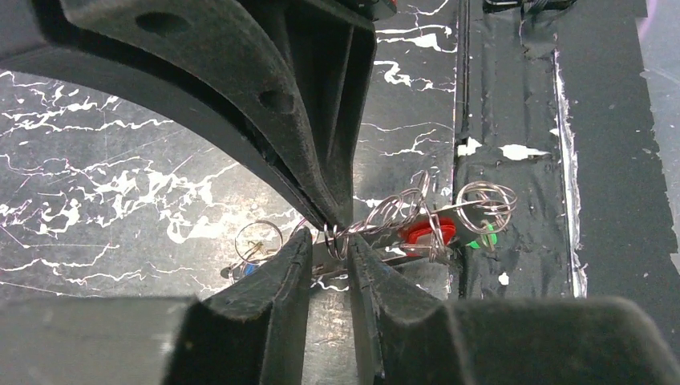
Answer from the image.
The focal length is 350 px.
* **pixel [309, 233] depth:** 0.138m.
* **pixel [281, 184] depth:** 0.119m.
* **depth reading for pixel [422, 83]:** 0.276m.
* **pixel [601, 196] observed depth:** 0.219m.
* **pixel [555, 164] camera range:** 0.236m.
